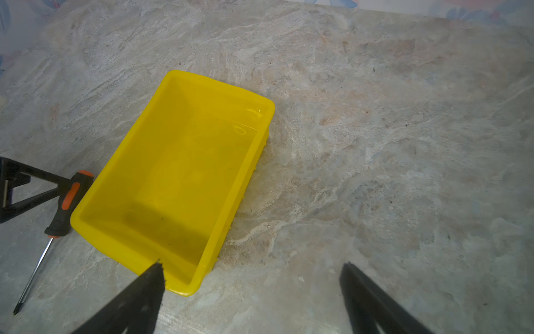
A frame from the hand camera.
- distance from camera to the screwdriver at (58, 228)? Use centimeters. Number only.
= 28.2
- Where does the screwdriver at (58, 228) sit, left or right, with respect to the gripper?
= left
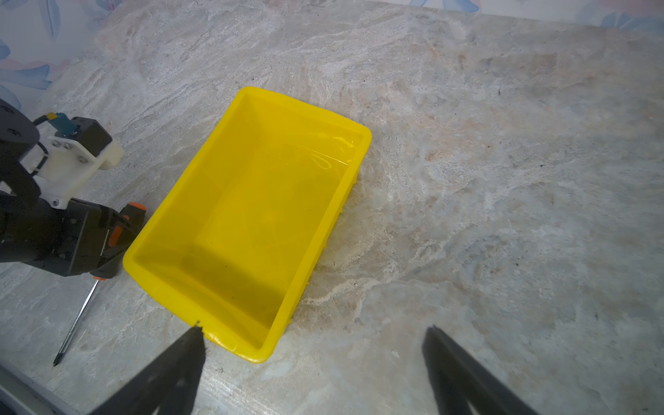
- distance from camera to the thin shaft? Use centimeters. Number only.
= 28.8
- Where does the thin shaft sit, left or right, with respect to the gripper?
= left
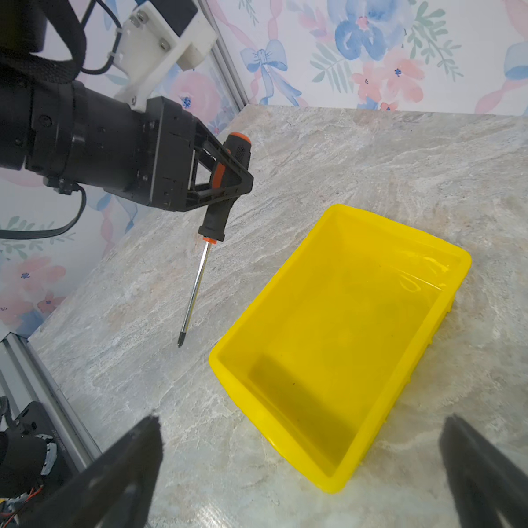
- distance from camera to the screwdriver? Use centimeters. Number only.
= 27.2
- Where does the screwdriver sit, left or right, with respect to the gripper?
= left
